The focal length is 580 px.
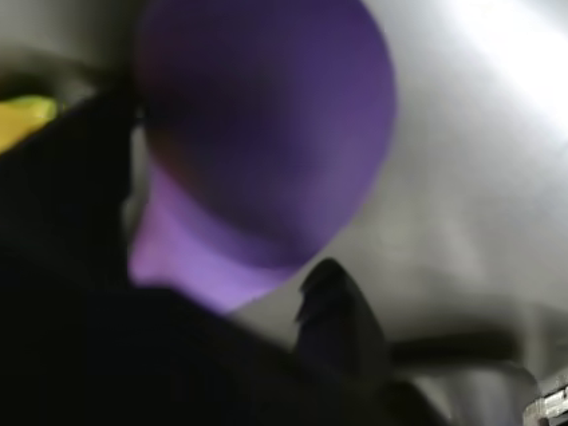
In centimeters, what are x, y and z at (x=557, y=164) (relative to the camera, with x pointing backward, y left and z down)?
(-15.9, -8.4, -1.4)

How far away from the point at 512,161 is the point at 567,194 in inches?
1.36

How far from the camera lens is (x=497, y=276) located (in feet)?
0.685

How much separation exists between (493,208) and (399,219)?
32 mm

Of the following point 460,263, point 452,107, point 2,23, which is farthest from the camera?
point 460,263

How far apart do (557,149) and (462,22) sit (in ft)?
0.200

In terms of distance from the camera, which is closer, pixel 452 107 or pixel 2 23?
pixel 2 23

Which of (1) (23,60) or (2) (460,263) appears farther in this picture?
(2) (460,263)

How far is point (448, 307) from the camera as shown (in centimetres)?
22.4

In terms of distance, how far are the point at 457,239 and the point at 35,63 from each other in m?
0.137

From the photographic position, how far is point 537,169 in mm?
160

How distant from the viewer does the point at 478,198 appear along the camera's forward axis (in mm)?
167

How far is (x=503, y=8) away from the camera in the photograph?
11.4 centimetres

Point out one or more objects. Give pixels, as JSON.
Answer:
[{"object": "brinjal", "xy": [261, 109]}]

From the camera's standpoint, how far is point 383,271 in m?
0.193

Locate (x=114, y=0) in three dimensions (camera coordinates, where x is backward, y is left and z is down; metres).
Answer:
(-0.102, 0.032, -0.041)

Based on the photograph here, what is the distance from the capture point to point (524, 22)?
11.7 centimetres

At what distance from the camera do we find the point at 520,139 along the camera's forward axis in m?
0.149
